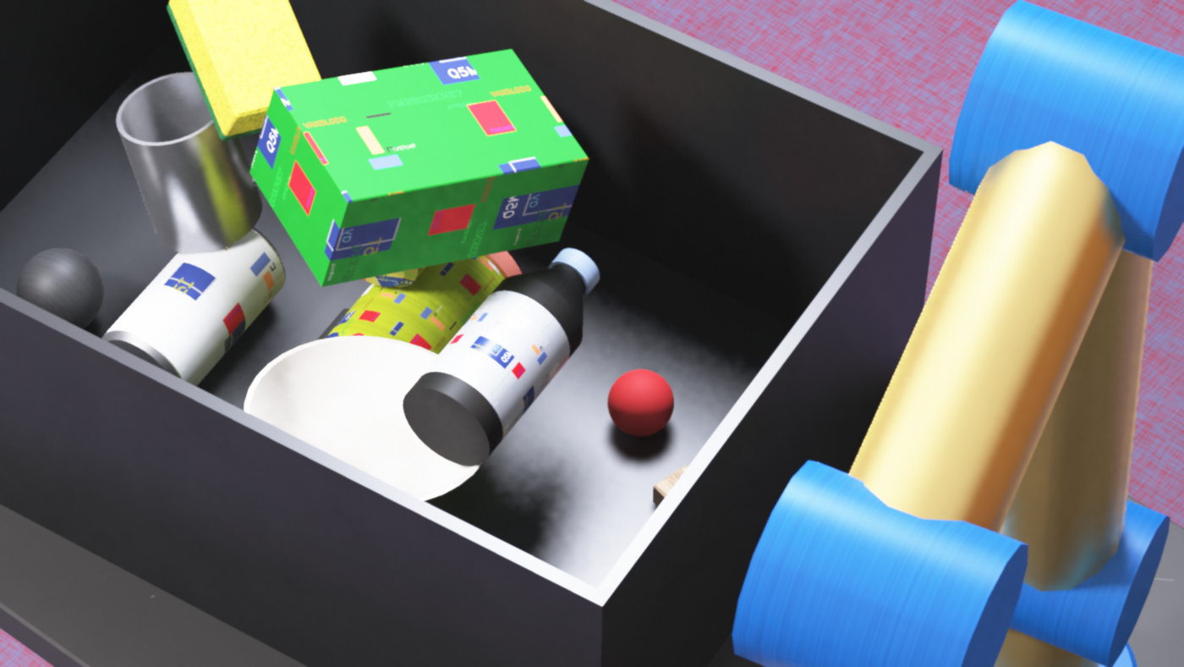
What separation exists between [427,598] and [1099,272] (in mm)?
575

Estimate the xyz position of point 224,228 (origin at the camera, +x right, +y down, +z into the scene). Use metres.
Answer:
(-0.237, -0.067, 2.389)

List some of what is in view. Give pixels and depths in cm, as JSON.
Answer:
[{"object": "bottle", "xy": [501, 361], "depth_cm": 222.8}, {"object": "box", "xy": [417, 166], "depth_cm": 220.1}]

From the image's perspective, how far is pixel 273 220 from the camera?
8.212 ft

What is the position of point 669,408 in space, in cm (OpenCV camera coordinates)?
(4.9, 4.8, 236.9)

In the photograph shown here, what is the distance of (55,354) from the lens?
7.154ft

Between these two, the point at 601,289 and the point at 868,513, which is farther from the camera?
the point at 601,289

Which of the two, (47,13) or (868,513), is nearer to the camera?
(868,513)

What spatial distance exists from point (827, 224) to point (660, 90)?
0.136 m

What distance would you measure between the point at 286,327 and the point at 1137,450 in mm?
1324

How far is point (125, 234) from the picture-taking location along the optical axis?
8.181 feet

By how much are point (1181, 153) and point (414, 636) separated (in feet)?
2.177

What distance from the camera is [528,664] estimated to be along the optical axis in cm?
212.7

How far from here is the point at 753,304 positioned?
2456mm

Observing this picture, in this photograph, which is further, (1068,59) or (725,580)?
(725,580)

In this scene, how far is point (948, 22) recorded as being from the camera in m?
3.906

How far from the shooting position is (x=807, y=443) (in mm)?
2267

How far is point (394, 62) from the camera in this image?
2.489 metres
